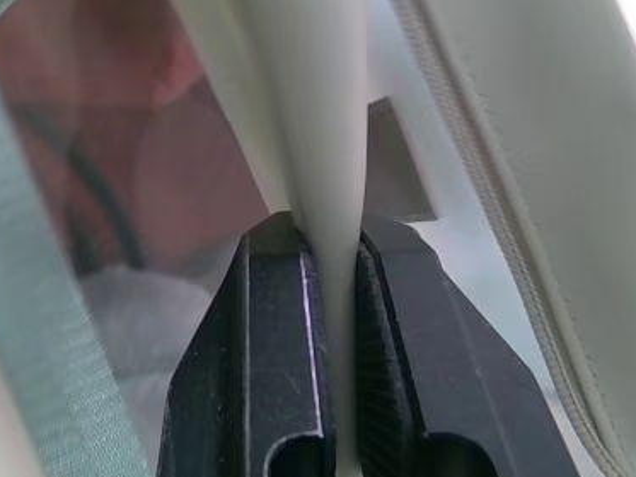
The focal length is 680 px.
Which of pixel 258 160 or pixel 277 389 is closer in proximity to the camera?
pixel 277 389

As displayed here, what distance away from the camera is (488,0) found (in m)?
0.10

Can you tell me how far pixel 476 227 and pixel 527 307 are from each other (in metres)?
0.01

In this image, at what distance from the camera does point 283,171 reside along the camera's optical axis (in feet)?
0.26

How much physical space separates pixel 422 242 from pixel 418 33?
0.130 feet

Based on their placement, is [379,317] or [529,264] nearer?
[379,317]

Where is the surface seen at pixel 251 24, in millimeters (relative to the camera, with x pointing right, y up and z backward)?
(-8, 25, -78)

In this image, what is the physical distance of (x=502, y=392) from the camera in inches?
2.54

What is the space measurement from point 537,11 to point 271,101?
4.7 cm

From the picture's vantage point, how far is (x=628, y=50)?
0.10 metres

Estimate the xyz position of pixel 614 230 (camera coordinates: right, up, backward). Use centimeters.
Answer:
(4.3, 0.1, -10.3)

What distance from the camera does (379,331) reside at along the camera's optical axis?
0.225 feet

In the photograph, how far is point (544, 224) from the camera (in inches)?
4.09

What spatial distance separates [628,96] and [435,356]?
0.06 metres

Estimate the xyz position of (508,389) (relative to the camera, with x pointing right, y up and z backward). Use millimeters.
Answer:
(18, -14, -65)

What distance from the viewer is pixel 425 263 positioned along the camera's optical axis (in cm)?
7.5

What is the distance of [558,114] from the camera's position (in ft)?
0.34

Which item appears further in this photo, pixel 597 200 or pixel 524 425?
pixel 597 200

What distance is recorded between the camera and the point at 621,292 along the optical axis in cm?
10.5

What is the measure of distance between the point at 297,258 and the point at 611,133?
0.181 feet
